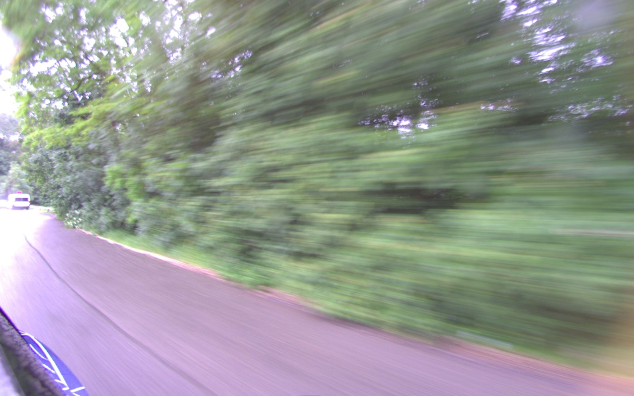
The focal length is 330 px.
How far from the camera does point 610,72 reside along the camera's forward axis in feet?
10.1

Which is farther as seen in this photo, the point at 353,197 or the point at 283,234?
the point at 283,234

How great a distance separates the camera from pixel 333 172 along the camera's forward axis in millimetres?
3849

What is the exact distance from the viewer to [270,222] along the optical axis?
15.8 ft

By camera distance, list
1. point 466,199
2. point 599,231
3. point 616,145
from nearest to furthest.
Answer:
1. point 599,231
2. point 616,145
3. point 466,199

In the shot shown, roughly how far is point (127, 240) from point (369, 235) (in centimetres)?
1136

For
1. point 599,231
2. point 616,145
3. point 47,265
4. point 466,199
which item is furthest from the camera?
point 47,265

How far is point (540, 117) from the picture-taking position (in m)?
4.67

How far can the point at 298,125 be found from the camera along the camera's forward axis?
14.6 ft

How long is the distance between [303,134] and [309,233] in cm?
135

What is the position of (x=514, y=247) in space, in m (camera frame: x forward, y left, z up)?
(2.67, -1.64, -0.40)

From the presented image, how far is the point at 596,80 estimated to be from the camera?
3061mm

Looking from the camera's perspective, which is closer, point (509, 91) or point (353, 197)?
point (509, 91)

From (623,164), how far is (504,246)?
3.51 feet

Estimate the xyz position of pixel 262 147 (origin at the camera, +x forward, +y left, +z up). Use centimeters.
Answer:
(486, 73, 72)

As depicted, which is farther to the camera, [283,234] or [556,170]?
[283,234]

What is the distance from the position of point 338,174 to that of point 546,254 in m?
2.10

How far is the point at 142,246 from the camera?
10.2m

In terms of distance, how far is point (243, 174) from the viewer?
5.46 metres

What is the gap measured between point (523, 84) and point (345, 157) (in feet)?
6.10

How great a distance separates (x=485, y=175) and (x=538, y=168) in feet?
2.45

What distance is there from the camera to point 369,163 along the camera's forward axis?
138 inches

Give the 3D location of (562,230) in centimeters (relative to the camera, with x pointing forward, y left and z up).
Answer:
(255, -194, -25)
